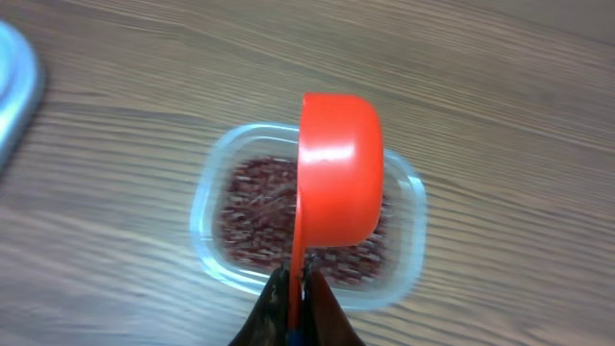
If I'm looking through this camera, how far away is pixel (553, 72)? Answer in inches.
Looks like 15.1 in.
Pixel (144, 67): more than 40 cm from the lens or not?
nope
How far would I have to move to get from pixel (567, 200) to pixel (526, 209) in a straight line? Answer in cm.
Somewhere around 5.2 cm.
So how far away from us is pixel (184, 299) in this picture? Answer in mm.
252 mm or so.
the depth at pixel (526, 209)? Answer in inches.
Roughly 12.5 in.
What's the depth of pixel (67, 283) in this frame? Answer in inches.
Roughly 9.7 in.
